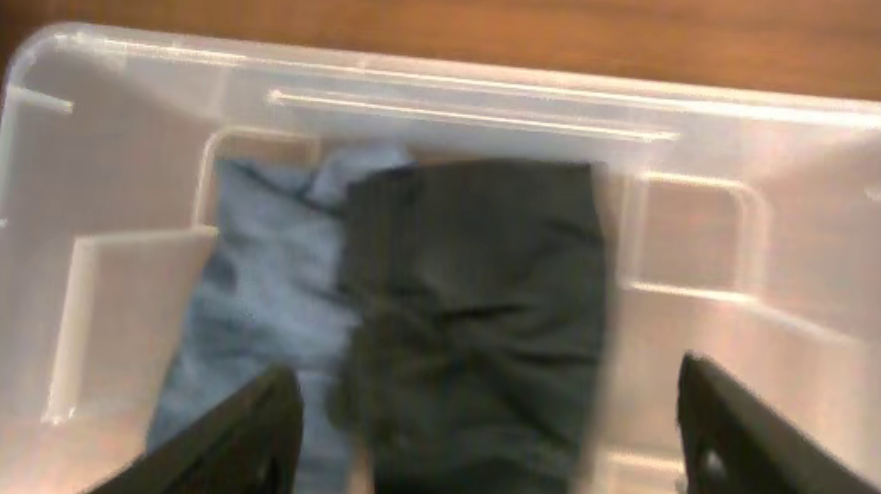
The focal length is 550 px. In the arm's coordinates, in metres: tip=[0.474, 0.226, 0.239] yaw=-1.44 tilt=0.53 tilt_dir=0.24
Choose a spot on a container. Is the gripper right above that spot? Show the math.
Container: at (490, 90)
Where the gripper would land: (494, 292)
Gap right in the image ≈ 0.000 m
Gap up in the image ≈ 0.088 m
Image right, in the arm's axes = (cos(yaw), sin(yaw)) = (cos(-1.44), sin(-1.44)) = (0.130, -0.991)
Image up, in the arm's axes = (-sin(yaw), cos(yaw)) = (0.991, 0.130)
Move = gap right × image right + gap up × image up = 0.000 × (0.130, -0.991) + 0.088 × (0.991, 0.130) = (0.087, 0.011) m
Goal = tip + move = (0.474, 0.226) + (0.087, 0.011) = (0.561, 0.237) m
Distance to move = √(0.087² + 0.011²) = 0.088 m
Lined up (within 0.02 m)? 0.088 ≥ 0.02, so no
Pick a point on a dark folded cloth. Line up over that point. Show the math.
Dark folded cloth: at (473, 311)
Where the gripper would land: (494, 292)
Gap right in the image ≈ -0.011 m
Gap up in the image ≈ -0.011 m
Image right, in the arm's axes = (cos(yaw), sin(yaw)) = (cos(-1.44), sin(-1.44)) = (0.130, -0.991)
Image up, in the arm's axes = (-sin(yaw), cos(yaw)) = (0.991, 0.130)
Move = gap right × image right + gap up × image up = -0.011 × (0.130, -0.991) + (-0.011) × (0.991, 0.130) = (-0.012, 0.009) m
Goal = tip + move = (0.474, 0.226) + (-0.012, 0.009) = (0.462, 0.235) m
Distance to move = √((-0.012)² + 0.009²) = 0.015 m
Already lined up (within 0.02 m)? 0.015 < 0.02, so yes
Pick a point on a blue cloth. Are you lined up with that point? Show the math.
Blue cloth: at (254, 311)
Where the gripper would land: (494, 292)
Gap right in the image ≈ -0.132 m
Gap up in the image ≈ -0.011 m
Image right, in the arm's axes = (cos(yaw), sin(yaw)) = (cos(-1.44), sin(-1.44)) = (0.130, -0.991)
Image up, in the arm's axes = (-sin(yaw), cos(yaw)) = (0.991, 0.130)
Move = gap right × image right + gap up × image up = -0.132 × (0.130, -0.991) + (-0.011) × (0.991, 0.130) = (-0.028, 0.129) m
Goal = tip + move = (0.474, 0.226) + (-0.028, 0.129) = (0.446, 0.355) m
Distance to move = √((-0.028)² + 0.129²) = 0.132 m
Lined up (within 0.02 m)? 0.132 ≥ 0.02, so no
